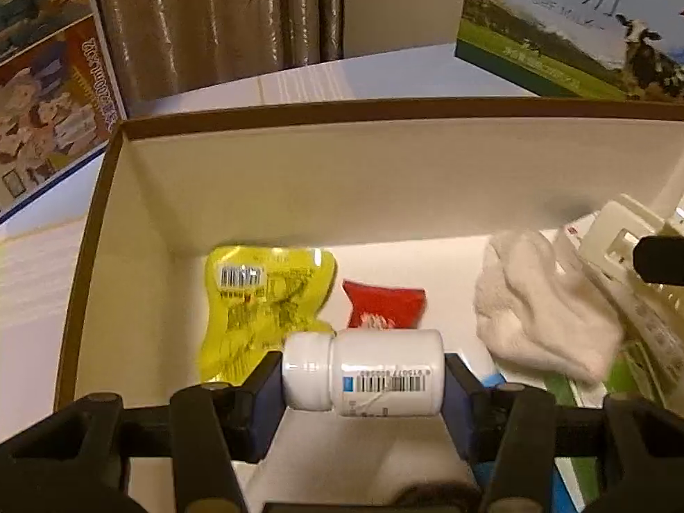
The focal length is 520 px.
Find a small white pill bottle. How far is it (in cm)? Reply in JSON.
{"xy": [368, 373], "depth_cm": 13.7}
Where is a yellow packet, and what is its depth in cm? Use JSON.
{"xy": [268, 294], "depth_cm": 29.4}
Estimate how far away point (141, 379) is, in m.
0.230
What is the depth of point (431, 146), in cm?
26.7
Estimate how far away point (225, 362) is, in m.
0.268
